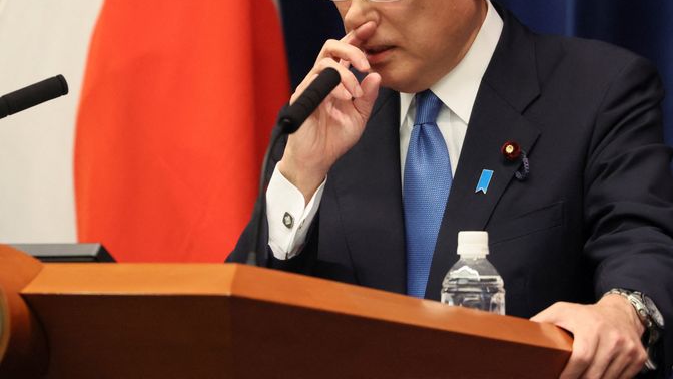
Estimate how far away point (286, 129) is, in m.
9.514
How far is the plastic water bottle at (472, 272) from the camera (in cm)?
977.5
